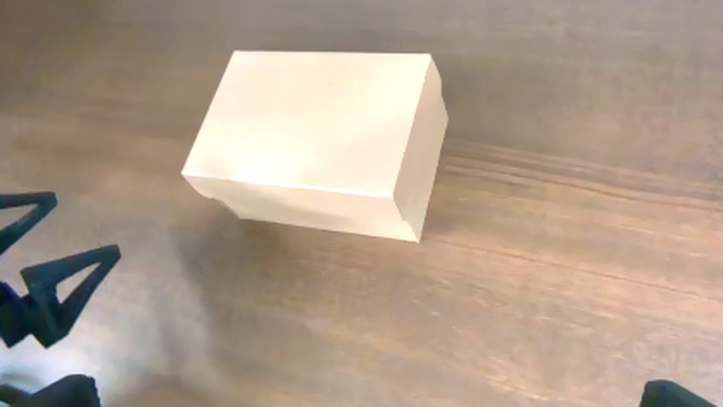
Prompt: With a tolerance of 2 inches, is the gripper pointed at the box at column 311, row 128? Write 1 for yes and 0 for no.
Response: 0

